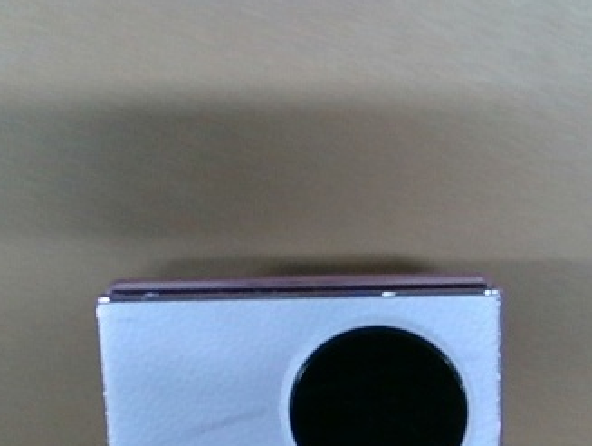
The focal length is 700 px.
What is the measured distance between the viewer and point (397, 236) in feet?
0.53

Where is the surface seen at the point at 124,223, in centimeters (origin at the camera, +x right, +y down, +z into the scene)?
(-4.0, 0.1, 17.2)

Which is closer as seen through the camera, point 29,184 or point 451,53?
point 451,53

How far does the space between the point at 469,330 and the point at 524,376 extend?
5.3cm

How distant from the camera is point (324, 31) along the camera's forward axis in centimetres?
15.6

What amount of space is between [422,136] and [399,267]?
0.03 m

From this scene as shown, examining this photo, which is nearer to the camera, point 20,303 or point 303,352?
point 303,352

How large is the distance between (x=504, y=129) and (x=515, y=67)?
1.3cm

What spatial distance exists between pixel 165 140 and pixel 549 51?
87mm

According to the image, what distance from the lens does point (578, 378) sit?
0.523 ft

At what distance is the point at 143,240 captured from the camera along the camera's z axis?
17.2cm

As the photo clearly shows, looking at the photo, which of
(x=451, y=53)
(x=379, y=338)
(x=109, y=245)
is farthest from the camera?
(x=109, y=245)

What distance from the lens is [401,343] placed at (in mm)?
118

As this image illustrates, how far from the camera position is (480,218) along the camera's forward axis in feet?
0.52

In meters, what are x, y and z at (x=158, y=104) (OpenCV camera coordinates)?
(-0.031, -0.026, 0.165)

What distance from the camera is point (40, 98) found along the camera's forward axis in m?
0.17

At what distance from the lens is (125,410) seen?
0.423 ft

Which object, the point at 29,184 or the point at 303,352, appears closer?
the point at 303,352

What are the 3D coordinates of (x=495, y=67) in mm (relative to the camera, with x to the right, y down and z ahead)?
(43, -33, 151)

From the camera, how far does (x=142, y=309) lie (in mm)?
127

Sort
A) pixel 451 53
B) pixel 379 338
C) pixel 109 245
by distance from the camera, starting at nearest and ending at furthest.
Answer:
pixel 379 338 < pixel 451 53 < pixel 109 245

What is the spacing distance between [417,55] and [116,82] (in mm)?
68
